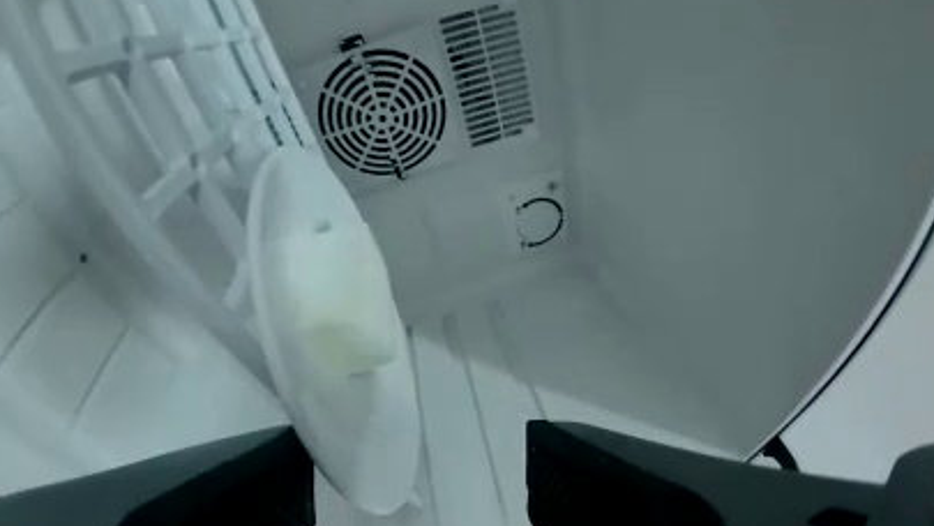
Measured across, the round fan vent at (383, 104) comes to 0.092 m.
